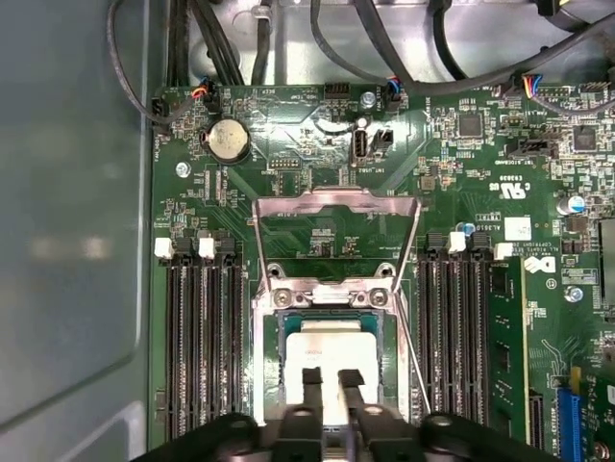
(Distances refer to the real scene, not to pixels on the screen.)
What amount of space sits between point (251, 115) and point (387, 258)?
0.330ft

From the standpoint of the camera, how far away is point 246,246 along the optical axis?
0.191 meters

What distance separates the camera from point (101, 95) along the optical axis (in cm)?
15.2

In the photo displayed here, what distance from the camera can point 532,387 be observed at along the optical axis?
0.608 feet

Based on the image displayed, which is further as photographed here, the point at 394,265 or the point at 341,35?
the point at 341,35

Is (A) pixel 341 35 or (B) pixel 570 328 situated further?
(A) pixel 341 35

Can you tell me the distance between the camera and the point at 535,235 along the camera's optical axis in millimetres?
189

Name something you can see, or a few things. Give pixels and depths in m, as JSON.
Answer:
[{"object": "cpu", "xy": [332, 341], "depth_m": 0.179}, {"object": "cover", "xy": [336, 201], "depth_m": 0.136}]

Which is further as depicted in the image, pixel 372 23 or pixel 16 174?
pixel 372 23

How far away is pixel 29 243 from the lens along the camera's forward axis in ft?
0.372

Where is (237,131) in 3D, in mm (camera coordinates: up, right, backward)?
(52, -35, -189)

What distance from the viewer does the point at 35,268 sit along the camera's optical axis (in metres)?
0.116

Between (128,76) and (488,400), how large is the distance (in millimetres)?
229

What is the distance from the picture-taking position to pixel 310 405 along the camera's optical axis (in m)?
0.118

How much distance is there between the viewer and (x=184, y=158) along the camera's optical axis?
194 millimetres

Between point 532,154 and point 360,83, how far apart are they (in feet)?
0.313

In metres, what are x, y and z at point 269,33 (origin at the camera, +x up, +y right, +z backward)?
(0.114, -0.021, -0.212)

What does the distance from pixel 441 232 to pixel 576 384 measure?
93 mm
